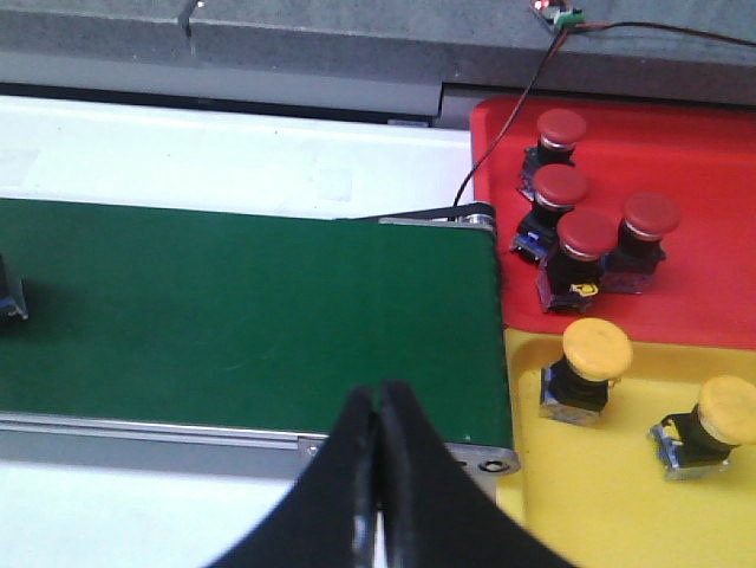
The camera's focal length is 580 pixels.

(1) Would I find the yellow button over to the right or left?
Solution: right
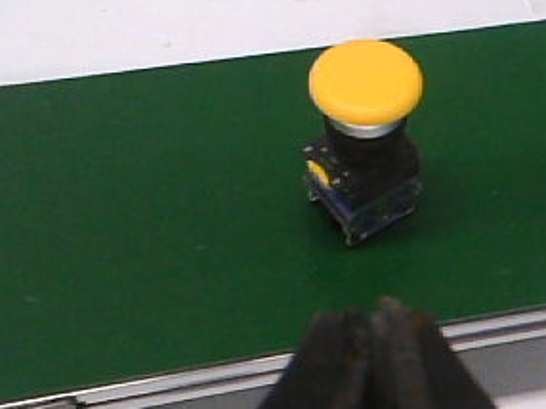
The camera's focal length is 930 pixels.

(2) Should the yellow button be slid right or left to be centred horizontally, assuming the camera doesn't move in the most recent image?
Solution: left
